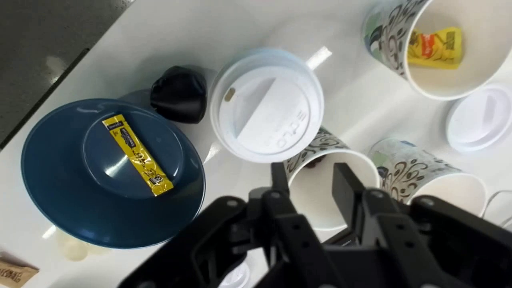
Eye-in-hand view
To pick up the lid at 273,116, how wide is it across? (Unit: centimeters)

About 8.5cm across.

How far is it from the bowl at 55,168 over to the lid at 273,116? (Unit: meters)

The distance is about 0.246m.

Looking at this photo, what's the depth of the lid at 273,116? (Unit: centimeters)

21.7cm, roughly.

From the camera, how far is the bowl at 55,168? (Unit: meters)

That's 0.308m.

